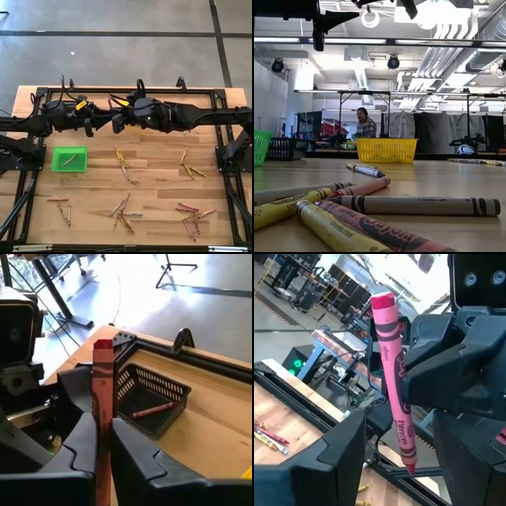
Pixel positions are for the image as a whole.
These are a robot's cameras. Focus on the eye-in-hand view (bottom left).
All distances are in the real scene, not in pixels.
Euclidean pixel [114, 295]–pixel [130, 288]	0.6 feet.
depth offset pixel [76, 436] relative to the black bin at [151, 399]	-1.5 feet.
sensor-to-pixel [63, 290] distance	10.7 feet.
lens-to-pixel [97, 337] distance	2.5 feet.
